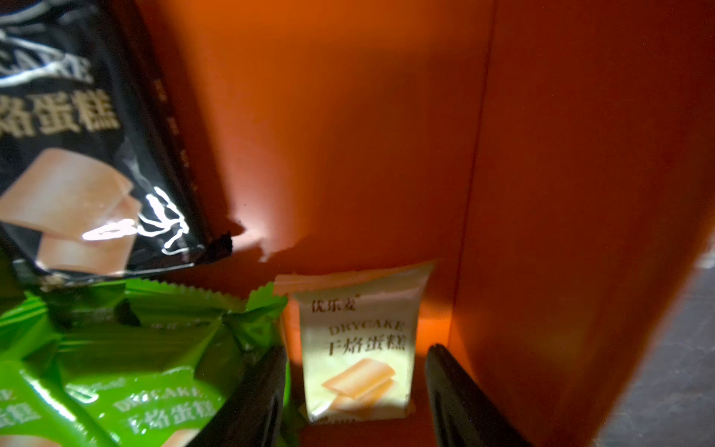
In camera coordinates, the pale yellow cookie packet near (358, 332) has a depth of 9.2 cm.
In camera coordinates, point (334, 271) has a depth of 9.8 cm.
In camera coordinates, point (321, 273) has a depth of 9.8 cm.
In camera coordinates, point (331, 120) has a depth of 7.7 cm.
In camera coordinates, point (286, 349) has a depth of 9.9 cm.
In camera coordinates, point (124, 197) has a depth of 6.6 cm.
